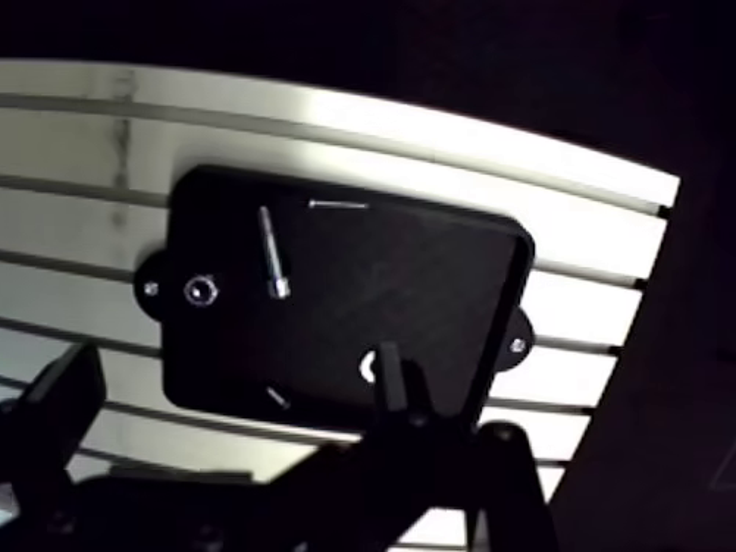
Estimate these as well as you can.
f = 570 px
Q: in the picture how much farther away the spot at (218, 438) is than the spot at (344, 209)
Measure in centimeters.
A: 6.0 cm
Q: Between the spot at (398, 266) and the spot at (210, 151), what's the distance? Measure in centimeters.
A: 12.2 cm
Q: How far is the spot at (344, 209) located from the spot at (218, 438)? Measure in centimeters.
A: 18.2 cm
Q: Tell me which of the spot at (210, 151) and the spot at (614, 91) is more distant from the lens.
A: the spot at (614, 91)
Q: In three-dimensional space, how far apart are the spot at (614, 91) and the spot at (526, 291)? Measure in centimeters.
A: 110.5 cm
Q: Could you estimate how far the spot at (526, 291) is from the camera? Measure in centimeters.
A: 33.5 cm
